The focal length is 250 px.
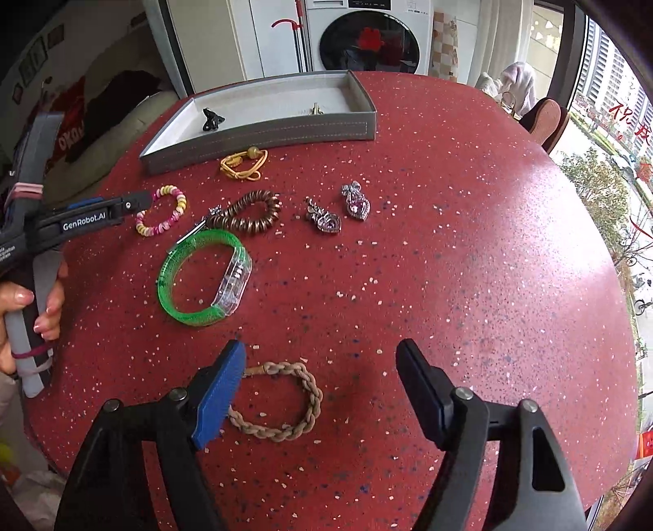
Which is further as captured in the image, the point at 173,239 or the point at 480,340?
the point at 173,239

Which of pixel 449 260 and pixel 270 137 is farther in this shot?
pixel 270 137

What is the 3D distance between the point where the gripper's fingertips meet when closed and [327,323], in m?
0.025

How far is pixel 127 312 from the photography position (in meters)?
0.167

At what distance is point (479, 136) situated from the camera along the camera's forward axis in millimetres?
257

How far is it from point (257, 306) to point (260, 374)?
45mm

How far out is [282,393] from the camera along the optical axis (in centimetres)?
13.4

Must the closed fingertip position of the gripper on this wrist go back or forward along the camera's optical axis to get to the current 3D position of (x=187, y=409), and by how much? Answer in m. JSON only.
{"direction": "back", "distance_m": 0.064}

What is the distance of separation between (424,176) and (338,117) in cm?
10.6

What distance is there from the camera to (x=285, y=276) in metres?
0.171

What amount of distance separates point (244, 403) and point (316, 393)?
0.044 m

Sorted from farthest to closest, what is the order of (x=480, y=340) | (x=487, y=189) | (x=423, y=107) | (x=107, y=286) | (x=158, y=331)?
(x=423, y=107) → (x=487, y=189) → (x=107, y=286) → (x=158, y=331) → (x=480, y=340)

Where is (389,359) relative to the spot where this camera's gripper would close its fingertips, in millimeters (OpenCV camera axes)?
(40, 11, 9)

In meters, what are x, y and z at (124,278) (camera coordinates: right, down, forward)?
(-0.184, -0.001, 0.184)

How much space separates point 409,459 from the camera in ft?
0.355

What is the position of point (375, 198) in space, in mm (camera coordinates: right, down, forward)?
(47, -68, 201)

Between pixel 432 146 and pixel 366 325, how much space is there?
0.740 ft

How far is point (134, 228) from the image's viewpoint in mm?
215

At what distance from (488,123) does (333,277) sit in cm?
38.2

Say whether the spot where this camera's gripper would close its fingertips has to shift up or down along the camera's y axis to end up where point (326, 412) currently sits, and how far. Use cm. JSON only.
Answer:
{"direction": "down", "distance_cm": 3.8}

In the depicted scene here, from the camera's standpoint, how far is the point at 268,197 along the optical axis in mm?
188

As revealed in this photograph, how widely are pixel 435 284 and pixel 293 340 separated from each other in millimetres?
102

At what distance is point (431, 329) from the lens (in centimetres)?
14.5

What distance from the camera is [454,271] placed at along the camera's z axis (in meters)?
0.162

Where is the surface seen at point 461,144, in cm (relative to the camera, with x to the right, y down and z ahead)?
(17.6, -16.7, 24.3)

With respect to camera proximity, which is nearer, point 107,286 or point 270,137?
point 107,286

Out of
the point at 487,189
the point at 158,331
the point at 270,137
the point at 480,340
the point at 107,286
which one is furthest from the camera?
the point at 270,137
